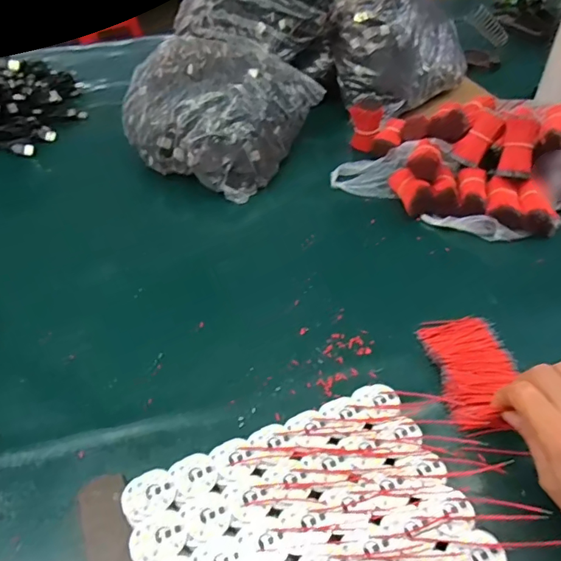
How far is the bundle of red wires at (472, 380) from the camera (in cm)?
42.7
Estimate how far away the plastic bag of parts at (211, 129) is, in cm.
66.9
